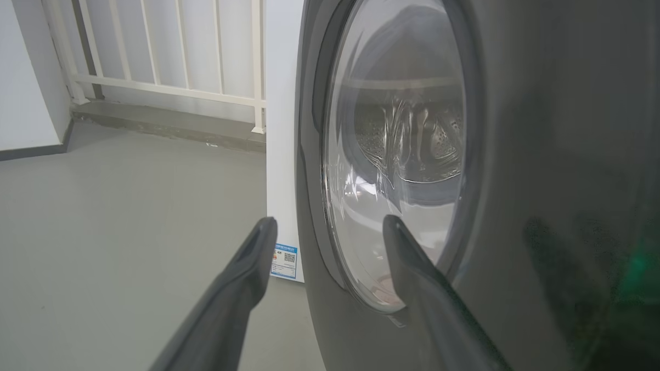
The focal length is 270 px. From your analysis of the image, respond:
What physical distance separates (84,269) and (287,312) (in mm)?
529

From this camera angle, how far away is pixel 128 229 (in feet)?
2.598

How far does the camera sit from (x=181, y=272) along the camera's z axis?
2.270ft

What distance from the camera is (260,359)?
53.6 cm

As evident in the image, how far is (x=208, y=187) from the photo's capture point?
41.40 inches

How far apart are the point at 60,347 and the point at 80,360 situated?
58 millimetres

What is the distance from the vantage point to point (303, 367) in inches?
21.05

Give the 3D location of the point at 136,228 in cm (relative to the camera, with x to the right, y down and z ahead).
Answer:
(-59.0, 13.2, 80.1)

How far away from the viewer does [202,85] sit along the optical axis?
140.2cm

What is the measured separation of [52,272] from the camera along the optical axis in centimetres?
62.7

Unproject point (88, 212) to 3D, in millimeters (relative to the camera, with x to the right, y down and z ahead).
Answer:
(-770, 85, 828)

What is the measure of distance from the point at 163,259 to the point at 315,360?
49.0 cm

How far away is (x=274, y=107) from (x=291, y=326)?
0.495 meters

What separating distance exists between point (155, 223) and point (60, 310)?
1.083 ft

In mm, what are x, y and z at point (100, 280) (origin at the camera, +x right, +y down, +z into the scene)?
(-563, 234, 627)

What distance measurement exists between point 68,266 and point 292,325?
1.945ft

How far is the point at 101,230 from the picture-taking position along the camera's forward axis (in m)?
0.772

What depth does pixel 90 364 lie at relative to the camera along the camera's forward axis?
1.541ft
